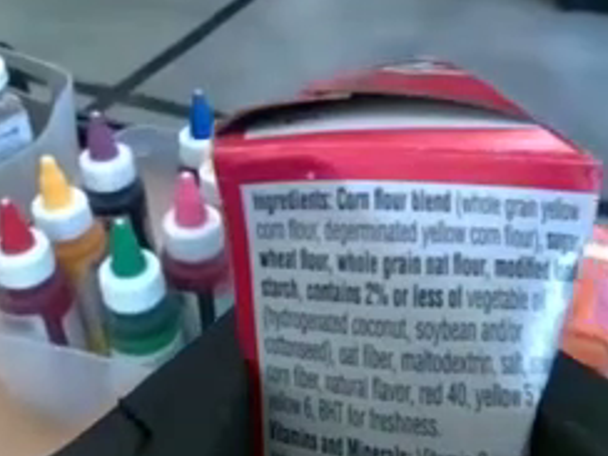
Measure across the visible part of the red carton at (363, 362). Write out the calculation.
Real size: about 3.1 cm
Endpoints: (245, 362), (554, 362)
Size in the image = 554 - 245 = 309 px
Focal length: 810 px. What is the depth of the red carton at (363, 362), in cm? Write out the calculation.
Depth = focal length * real size / size in the image = 810 * 3.1 / 309 = 8.1 cm
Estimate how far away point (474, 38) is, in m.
2.577
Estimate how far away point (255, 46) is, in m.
2.604
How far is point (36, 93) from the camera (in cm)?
55.0
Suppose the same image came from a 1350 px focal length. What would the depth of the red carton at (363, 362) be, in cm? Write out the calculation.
Depth = focal length * real size / size in the image = 1350 * 3.1 / 309 = 13.5 cm
